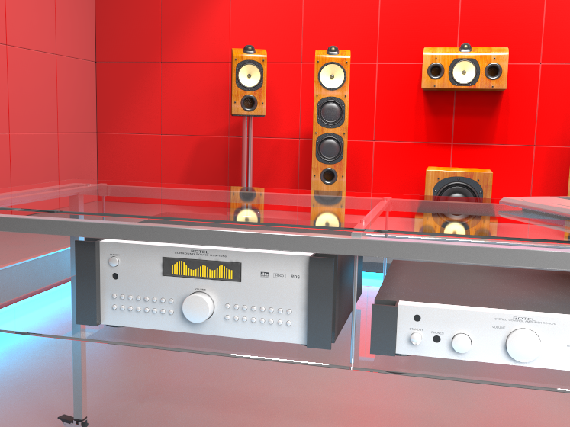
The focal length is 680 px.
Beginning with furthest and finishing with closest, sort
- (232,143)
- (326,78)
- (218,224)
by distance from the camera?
(232,143), (326,78), (218,224)

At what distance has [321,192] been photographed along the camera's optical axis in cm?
148

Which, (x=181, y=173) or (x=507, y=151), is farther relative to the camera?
(x=181, y=173)

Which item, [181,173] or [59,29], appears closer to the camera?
[59,29]

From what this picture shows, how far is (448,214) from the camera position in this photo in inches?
45.2

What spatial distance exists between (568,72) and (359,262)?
132 inches

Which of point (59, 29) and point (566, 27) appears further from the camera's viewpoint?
point (59, 29)

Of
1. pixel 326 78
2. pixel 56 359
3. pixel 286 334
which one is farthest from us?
pixel 326 78

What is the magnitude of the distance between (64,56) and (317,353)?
391 centimetres

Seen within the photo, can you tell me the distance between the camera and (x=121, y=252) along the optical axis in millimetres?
1109

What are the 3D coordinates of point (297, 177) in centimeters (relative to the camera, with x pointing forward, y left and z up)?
(459, -9, 25)

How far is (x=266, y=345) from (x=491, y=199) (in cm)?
62

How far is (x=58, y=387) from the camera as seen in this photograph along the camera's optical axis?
6.98 ft

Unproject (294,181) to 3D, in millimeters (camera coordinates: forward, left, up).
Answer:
(4592, -67, 215)

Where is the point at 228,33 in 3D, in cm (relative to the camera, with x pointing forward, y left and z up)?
(458, 38, 122)

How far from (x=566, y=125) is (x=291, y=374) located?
274cm

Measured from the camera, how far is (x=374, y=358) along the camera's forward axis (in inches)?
41.0

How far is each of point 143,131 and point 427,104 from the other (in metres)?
1.98

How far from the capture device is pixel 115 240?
1126 millimetres

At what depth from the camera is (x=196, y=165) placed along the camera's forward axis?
187 inches

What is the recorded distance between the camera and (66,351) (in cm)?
246

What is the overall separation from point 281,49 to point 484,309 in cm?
374

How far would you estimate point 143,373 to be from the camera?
89.2 inches
